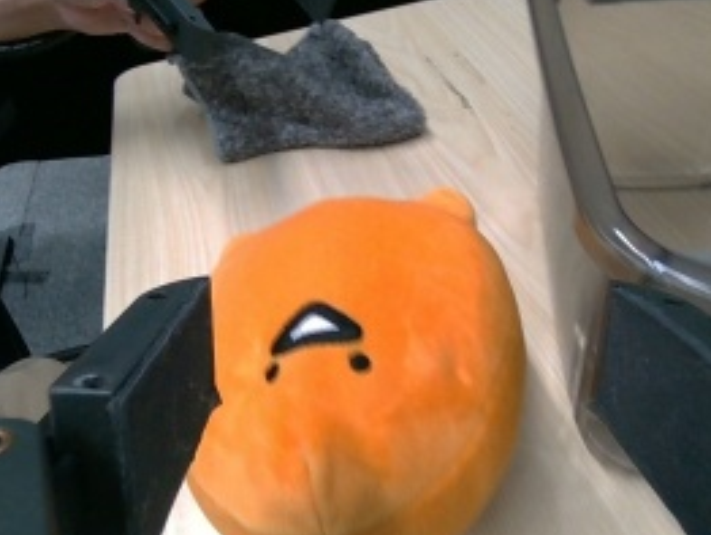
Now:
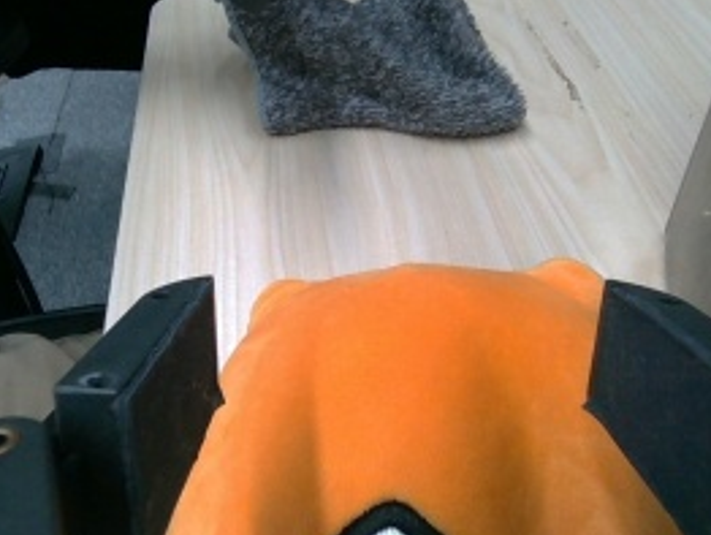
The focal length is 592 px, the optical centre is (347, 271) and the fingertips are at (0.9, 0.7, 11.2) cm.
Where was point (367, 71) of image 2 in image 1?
[296, 102]
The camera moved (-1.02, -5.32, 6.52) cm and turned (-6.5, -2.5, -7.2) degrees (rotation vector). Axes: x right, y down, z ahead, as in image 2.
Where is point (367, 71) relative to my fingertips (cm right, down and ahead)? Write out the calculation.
Match in image 1: (296, 102)
Lens distortion: small
Corrected for the turn = (296, 102) rotated by (6.5, 2.5, 7.2) degrees = (347, 23)
Shift in y = 23 - 71 = -48 px
Pixels from centre = 23 - 271 = -248 px
Depth = (focal length * move down - pixels from centre * move ahead) / shift = (592 * (-5.32) - (-248) * 6.52) / (-48) = (-3149.44 - (-1616.96)) / (-48) = -1532.48 / (-48) = 31.9 cm
Right of the camera = (x - centre x) * depth / focal length = (367 - 347) * 31.9 / 592 = 1.1 cm
Down from the camera = (y - centre y) * depth / focal length = (71 - 271) * 31.9 / 592 = -10.8 cm
Offset = (right, down, depth) - fingertips = (1.1, -10.8, 31.9) - (0.9, 0.7, 11.2) = (0.2, -11.5, 20.7) cm
Would the fingertips close on that exact spot? no
